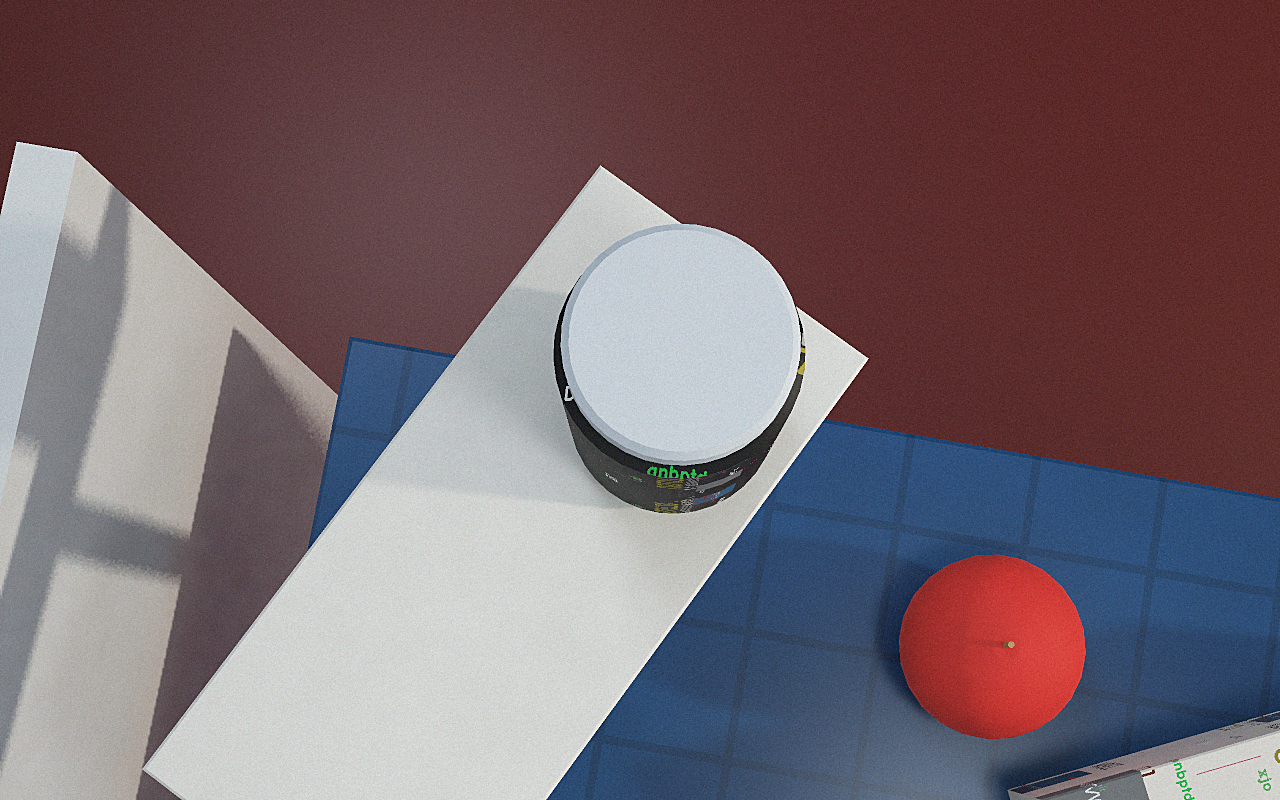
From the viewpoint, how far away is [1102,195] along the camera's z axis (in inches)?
62.33

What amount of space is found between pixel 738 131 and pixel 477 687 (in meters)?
1.016

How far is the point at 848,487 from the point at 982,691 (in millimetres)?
117

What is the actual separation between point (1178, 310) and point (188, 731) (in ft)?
3.635

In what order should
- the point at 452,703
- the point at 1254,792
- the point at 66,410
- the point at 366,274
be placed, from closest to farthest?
the point at 452,703
the point at 66,410
the point at 1254,792
the point at 366,274

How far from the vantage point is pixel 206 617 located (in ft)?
3.179

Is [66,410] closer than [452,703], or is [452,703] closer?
[452,703]

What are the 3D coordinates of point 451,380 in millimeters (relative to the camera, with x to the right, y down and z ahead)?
(-59, -6, 639)

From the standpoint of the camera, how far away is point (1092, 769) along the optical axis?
84.9cm

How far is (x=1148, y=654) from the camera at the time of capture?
87.4cm

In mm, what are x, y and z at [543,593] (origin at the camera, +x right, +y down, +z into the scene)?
(-30, 60, 630)

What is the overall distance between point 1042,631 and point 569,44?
0.899 metres

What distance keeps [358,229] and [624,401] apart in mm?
1109

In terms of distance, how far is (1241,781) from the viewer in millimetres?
793

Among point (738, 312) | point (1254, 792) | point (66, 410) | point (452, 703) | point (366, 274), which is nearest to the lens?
point (738, 312)

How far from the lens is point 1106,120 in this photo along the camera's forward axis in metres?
1.591

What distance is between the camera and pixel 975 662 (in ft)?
2.646

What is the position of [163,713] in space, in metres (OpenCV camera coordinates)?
(-0.213, 0.140, 0.915)

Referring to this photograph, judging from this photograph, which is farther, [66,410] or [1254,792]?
[1254,792]

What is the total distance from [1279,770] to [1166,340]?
0.812 metres

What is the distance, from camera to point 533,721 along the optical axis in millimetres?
625

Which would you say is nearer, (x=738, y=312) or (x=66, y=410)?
(x=738, y=312)

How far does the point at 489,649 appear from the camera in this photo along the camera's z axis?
24.73 inches
